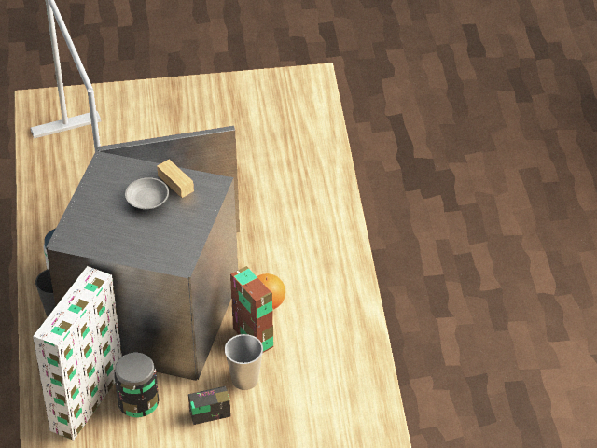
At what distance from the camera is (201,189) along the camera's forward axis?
3528 millimetres

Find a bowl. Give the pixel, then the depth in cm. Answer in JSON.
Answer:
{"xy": [146, 193], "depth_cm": 351.6}

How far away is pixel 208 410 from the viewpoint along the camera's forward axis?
11.451ft

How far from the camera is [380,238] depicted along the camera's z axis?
16.350 ft

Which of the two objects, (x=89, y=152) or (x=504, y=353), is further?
(x=504, y=353)

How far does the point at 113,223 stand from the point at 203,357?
34.4 cm

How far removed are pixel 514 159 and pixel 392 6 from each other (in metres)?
0.775

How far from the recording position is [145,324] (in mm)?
3502

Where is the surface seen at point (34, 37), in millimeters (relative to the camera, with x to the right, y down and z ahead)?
(-827, -584, 5590)

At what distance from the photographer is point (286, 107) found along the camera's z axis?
4.145 m

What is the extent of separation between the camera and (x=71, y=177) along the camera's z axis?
3.991 metres

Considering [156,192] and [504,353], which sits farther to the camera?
[504,353]

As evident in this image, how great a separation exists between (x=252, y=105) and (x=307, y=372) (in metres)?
0.806

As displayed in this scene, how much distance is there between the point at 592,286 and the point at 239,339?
5.248ft

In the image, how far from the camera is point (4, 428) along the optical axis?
4.536 m

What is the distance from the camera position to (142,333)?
3527 mm

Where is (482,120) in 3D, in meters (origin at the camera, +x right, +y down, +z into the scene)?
(0.549, -0.307, 5.312)

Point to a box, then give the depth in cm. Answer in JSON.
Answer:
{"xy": [78, 352], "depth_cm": 337.4}

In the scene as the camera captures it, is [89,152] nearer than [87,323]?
No
